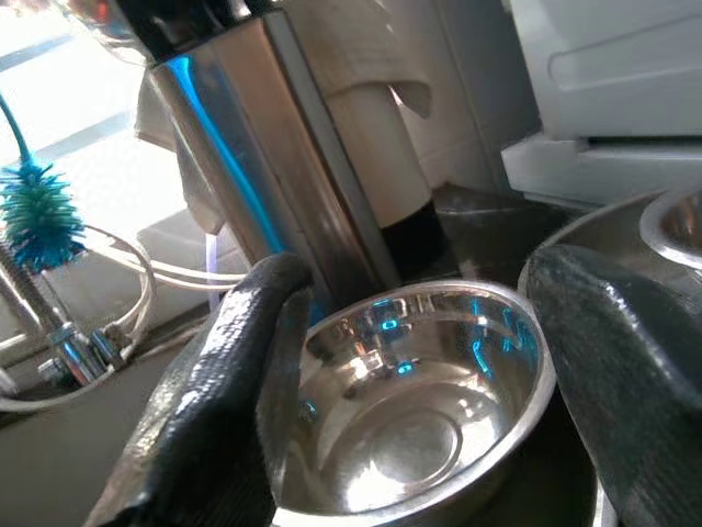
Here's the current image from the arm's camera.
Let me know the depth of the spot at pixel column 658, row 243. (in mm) 192 mm
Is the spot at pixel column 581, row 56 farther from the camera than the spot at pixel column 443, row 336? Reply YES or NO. YES
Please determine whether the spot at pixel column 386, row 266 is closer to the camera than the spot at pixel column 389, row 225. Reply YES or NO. YES
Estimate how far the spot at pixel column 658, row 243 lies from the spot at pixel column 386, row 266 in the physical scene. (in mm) 191 mm
